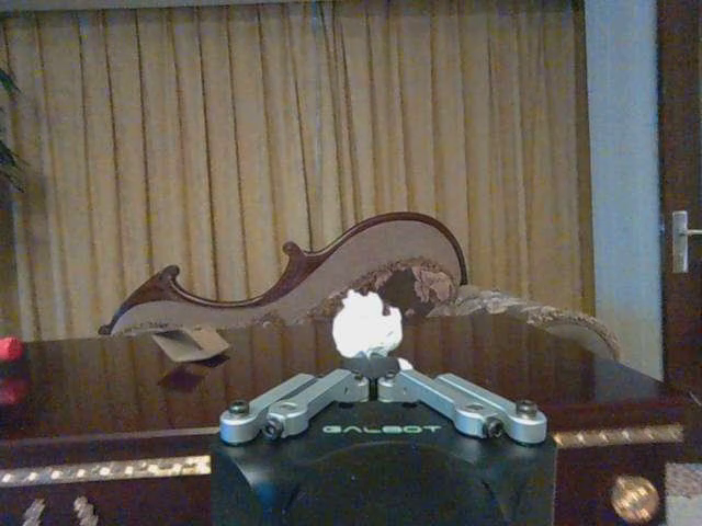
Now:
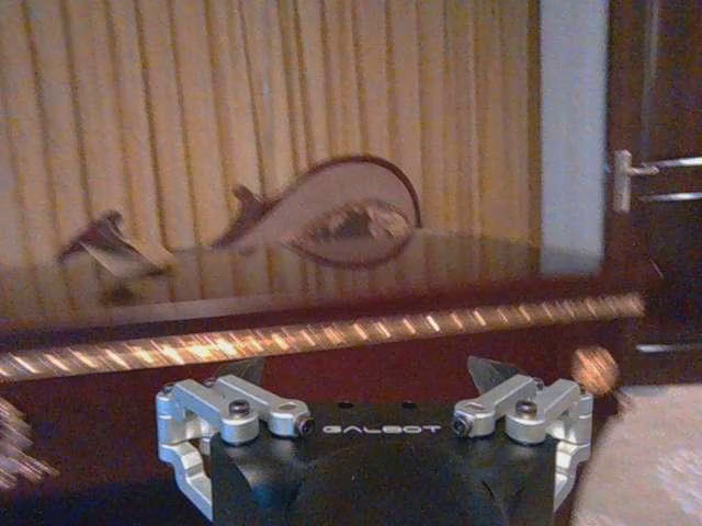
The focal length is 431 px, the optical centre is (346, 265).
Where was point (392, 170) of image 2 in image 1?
[437, 226]
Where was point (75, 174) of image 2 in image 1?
[140, 225]
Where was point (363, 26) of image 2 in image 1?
[410, 87]
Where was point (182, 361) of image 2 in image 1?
hidden
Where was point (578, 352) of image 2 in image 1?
[619, 480]
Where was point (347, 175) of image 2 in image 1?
[392, 232]
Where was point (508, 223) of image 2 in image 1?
[558, 277]
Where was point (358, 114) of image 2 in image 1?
[404, 169]
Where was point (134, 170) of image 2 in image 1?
[192, 222]
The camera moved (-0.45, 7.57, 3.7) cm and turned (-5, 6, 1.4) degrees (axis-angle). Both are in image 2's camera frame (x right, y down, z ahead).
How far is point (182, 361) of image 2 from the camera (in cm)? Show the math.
Same point in image 1: hidden, so can't triangulate
Estimated depth ≈ 34.7 cm
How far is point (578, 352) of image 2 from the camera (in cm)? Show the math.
Same point in image 1: (619, 480)
Lens distortion: small
With the camera's turn undone = (619, 480) rotated by (5, -6, -1.4) degrees = (555, 419)
Parallax in y = 419 - 352 = 67 px
Pixels from centre = 419 - 265 = 154 px
Depth = (focal length * move down - pixels from centre * move ahead) / parallax = (431 * 7.57 - 154 * 3.7) / 67 = (3262.67 - 569.8) / 67 = 2692.87 / 67 = 40.2 cm
